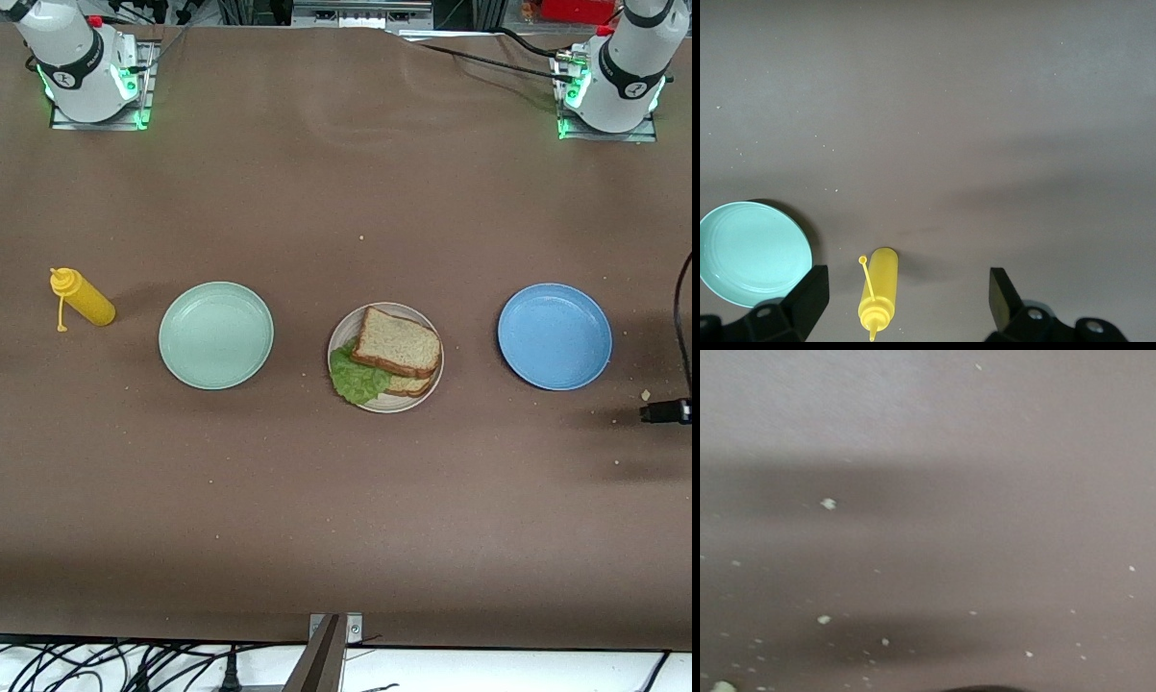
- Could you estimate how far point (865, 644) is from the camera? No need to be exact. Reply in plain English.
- From the viewpoint of this photo, point (865, 644) is 30 cm away.
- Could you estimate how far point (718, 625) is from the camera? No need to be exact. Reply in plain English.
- From the viewpoint of this photo, point (718, 625) is 28 cm away.
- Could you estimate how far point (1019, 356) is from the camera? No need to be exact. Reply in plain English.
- From the viewpoint of this photo, point (1019, 356) is 29 cm away.
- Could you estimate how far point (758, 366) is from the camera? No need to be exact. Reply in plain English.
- From the viewpoint of this photo, point (758, 366) is 26 cm away.
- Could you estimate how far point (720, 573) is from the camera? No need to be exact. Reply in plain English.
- From the viewpoint of this photo, point (720, 573) is 28 cm away.
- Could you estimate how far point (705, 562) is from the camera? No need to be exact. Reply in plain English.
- From the viewpoint of this photo, point (705, 562) is 28 cm away.
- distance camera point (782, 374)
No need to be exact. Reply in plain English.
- Relative to the camera, point (782, 374) sits at a depth of 27 cm.
